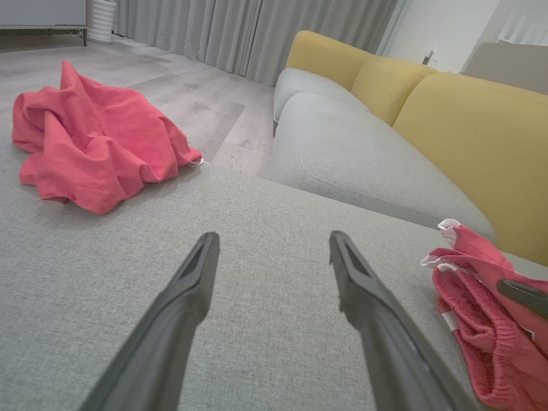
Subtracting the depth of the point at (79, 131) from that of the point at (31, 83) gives one hundred fourteen centimetres.
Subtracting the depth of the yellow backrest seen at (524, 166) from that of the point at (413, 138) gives sixty centimetres.
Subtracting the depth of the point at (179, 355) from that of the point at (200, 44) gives three hundred thirty centimetres.
